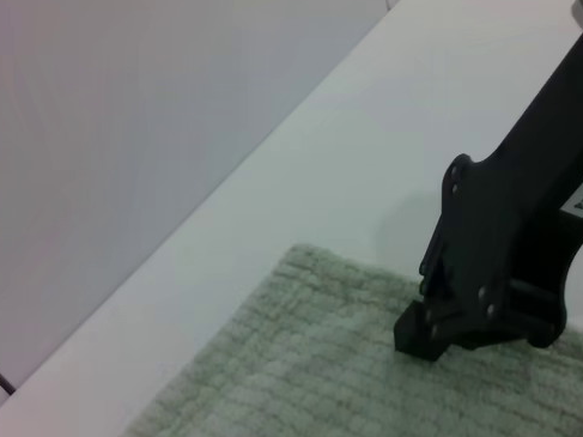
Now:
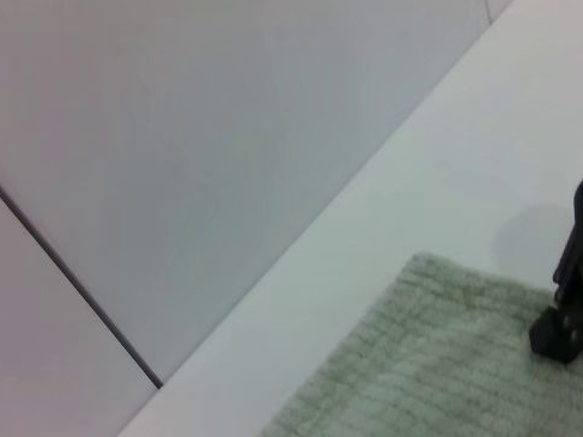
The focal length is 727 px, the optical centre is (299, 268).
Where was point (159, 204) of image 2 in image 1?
[4, 186]
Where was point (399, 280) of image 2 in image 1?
[275, 273]
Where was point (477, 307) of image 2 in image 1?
[354, 300]
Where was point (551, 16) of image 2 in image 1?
[448, 0]
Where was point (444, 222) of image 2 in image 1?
[329, 210]
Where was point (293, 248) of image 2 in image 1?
[171, 238]
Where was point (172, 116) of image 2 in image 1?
[17, 86]
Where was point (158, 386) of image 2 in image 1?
[10, 392]
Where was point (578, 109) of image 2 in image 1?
[470, 95]
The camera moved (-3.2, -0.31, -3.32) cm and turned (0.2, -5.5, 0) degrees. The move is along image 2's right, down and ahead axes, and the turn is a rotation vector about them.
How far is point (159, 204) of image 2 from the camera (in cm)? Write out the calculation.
In image 1: (4, 186)
Lens distortion: small
Without the rotation = (4, 186) rotated by (-0.2, 5.5, 0) degrees = (83, 191)
Parallax in x = 83 - 159 = -76 px
Pixels from centre = 83 - 299 = -216 px
Depth = (focal length * move right - pixels from centre * move ahead) / parallax = (727 * (-3.2) - (-216) * (-3.32)) / (-76) = (-2326.4 - 717.12) / (-76) = -3043.52 / (-76) = 40.0 cm
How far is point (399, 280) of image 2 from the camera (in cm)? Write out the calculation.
In image 1: (275, 273)
Lens distortion: small
Without the rotation = (275, 273) rotated by (-0.2, 5.5, 0) degrees = (345, 276)
Parallax in x = 345 - 399 = -54 px
Pixels from centre = 345 - 299 = 46 px
Depth = (focal length * move right - pixels from centre * move ahead) / parallax = (727 * (-3.2) - 46 * (-3.32)) / (-54) = (-2326.4 - (-152.72)) / (-54) = -2173.68 / (-54) = 40.3 cm
